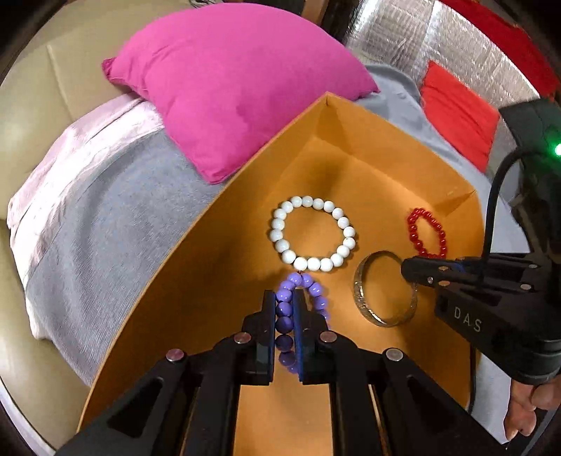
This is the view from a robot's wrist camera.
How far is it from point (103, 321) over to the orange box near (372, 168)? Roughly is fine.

0.30 m.

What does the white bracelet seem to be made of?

It seems to be made of round white beads strung together.

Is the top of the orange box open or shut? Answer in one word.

Open

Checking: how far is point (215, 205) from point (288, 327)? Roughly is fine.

0.07 m.

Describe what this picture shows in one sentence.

A black gripper reaches into an orange box holding beaded bracelets and a thin dark ring, with pink and red cushions nearby.

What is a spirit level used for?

A spirit level is used to check whether a surface is perfectly horizontal or vertical.

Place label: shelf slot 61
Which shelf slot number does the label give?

Slot 61

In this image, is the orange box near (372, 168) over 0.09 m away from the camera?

Yes.

